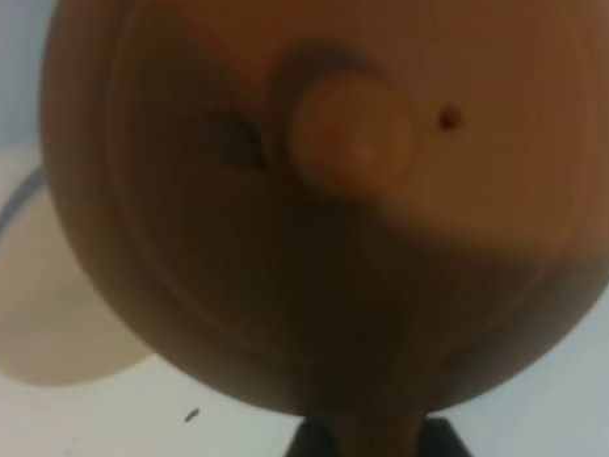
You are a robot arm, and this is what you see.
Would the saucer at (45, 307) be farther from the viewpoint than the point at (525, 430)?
Nope
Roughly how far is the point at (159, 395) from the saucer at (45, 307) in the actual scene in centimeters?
That's roughly 11.5 cm.
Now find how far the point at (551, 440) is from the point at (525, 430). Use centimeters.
About 1.8 cm apart.
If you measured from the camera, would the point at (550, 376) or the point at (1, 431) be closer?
Closer: the point at (1, 431)
